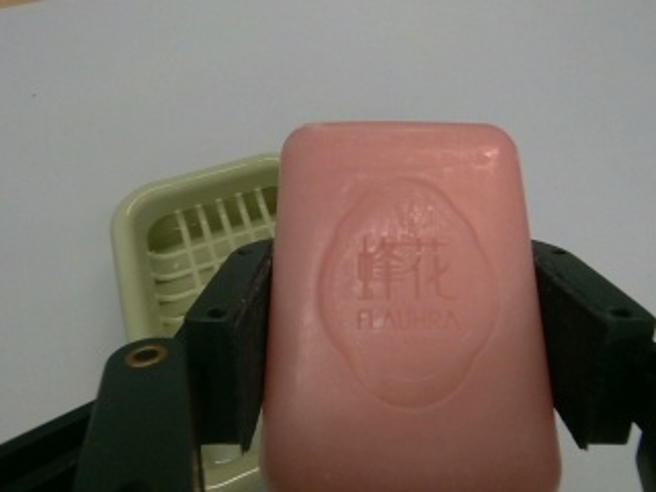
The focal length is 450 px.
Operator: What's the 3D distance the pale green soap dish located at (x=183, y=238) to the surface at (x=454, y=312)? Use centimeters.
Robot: 14.6
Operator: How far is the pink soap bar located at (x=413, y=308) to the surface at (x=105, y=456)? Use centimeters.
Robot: 4.6
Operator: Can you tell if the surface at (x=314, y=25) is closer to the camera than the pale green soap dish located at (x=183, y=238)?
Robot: No.
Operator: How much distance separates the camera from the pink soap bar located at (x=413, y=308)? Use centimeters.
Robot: 7.3
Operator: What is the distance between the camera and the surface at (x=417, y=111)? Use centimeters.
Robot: 25.4
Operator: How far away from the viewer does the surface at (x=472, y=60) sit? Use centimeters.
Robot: 27.7
